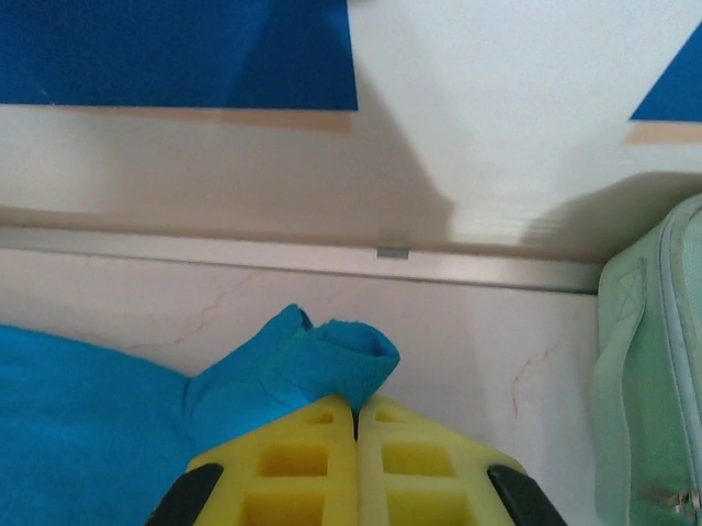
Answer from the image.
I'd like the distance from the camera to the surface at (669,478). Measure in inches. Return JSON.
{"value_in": 7.4}
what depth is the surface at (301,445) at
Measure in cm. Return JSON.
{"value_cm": 7.2}
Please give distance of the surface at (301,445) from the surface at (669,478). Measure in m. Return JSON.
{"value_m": 0.201}
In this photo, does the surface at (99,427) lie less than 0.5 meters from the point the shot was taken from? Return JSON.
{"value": true}
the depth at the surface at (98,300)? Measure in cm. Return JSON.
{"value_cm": 32.5}
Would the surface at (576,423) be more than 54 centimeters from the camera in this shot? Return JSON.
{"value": false}
